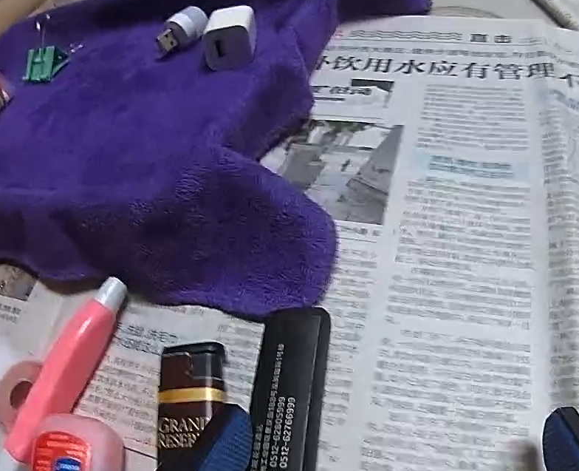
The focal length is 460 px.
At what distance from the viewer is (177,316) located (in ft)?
0.510

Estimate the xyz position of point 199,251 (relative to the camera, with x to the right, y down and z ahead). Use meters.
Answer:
(-0.030, 0.005, 0.148)

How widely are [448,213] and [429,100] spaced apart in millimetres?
70

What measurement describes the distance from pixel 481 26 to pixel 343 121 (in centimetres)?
11.8

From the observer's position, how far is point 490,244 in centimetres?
14.8

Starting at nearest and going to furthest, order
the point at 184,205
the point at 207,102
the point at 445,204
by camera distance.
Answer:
the point at 184,205
the point at 445,204
the point at 207,102

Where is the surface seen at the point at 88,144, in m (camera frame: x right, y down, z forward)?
(-0.110, -0.050, 0.227)

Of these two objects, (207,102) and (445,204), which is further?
(207,102)

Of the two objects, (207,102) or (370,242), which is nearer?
(370,242)

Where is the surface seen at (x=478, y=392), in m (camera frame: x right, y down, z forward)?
(0.054, 0.045, 0.118)

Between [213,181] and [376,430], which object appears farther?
[213,181]

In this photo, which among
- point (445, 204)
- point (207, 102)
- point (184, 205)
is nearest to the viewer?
point (184, 205)

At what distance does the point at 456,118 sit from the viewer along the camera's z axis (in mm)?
190

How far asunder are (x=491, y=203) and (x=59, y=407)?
17.1 cm

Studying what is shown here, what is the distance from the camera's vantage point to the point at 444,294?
14.0 centimetres

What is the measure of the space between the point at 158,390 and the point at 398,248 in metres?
0.093

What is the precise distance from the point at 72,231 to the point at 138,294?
0.035 m

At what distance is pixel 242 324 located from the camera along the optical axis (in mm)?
149

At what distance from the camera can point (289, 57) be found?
18.6 cm

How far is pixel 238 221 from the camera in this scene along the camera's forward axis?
146 millimetres

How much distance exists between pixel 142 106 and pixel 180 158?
0.363 feet

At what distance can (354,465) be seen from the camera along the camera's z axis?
114 millimetres

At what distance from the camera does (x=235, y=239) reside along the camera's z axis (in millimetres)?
148
